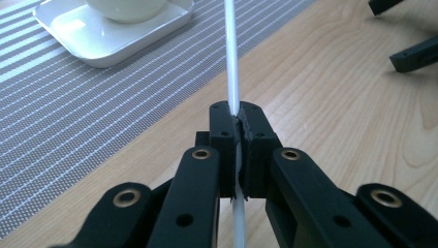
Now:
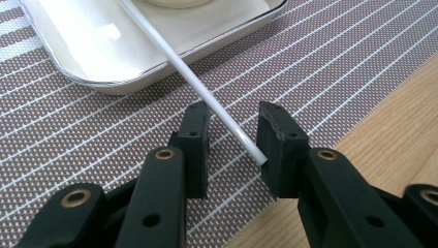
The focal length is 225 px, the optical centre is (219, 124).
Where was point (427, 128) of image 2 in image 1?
[275, 58]
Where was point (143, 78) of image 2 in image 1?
[115, 53]
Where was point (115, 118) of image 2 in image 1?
[104, 78]
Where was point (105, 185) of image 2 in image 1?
[102, 104]
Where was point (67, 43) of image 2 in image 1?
[74, 49]
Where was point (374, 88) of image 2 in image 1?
[248, 44]
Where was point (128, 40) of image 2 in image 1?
[108, 42]
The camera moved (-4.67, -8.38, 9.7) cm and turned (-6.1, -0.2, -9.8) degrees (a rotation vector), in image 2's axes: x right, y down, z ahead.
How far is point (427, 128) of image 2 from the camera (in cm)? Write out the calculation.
In image 1: (275, 58)
Lens distortion: small
Corrected for the turn = (275, 58) rotated by (6.1, 0.2, 9.8) degrees = (291, 42)
Parallax in x = 291 - 427 = -136 px
Pixels from centre = 291 - 219 = 72 px
Depth = (focal length * move right - pixels from centre * move ahead) / parallax = (225 * (-4.67) - 72 * 9.7) / (-136) = (-1050.75 - 698.4) / (-136) = -1749.15 / (-136) = 12.9 cm
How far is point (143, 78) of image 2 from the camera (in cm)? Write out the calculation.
In image 1: (115, 53)
Lens distortion: small
Corrected for the turn = (115, 53) rotated by (6.1, 0.2, 9.8) degrees = (128, 8)
Parallax in y = 8 - 78 = -70 px
Pixels from centre = 8 - 124 = -116 px
Depth = (focal length * move down - pixels from centre * move ahead) / parallax = (225 * (-8.38) - (-116) * 9.7) / (-70) = (-1885.5 - (-1125.2)) / (-70) = -760.3 / (-70) = 10.9 cm
